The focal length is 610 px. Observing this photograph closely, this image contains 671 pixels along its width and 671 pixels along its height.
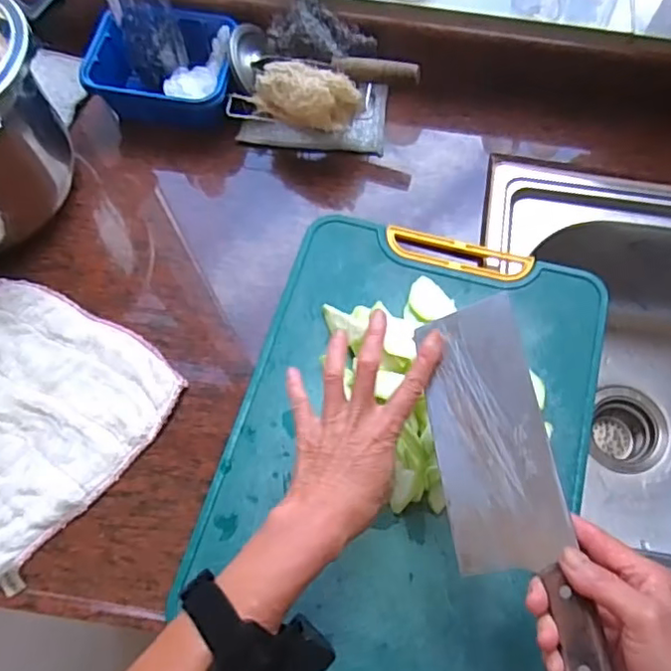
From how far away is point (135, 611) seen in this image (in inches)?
19.17

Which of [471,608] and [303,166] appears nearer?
[471,608]

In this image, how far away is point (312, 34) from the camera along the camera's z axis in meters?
0.61

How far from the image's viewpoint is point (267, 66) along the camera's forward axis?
601mm

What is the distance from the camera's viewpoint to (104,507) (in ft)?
1.72

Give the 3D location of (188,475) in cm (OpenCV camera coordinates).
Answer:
(-12.1, 11.9, 53.0)

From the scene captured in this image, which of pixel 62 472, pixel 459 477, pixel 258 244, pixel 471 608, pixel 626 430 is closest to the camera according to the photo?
pixel 459 477

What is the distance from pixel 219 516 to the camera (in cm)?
50.4

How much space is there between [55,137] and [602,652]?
61.7cm

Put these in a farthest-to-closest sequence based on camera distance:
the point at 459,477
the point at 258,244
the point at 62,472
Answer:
the point at 258,244
the point at 62,472
the point at 459,477

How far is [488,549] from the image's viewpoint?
1.228 feet

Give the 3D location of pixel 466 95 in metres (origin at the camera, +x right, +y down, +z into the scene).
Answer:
(0.148, -0.266, 0.670)

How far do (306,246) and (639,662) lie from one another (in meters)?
0.45

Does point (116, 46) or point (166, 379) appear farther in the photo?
point (116, 46)

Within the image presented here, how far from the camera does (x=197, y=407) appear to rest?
0.55 meters

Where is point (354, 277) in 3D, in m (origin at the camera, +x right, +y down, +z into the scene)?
(0.021, -0.055, 0.589)

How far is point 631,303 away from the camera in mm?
798

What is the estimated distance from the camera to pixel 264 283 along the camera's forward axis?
0.59 m

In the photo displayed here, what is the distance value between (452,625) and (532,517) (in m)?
0.14

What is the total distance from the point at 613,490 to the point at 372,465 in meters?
0.44

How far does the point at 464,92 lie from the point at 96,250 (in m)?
0.42

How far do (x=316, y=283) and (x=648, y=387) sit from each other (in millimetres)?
472

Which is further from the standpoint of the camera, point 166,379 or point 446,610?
point 166,379
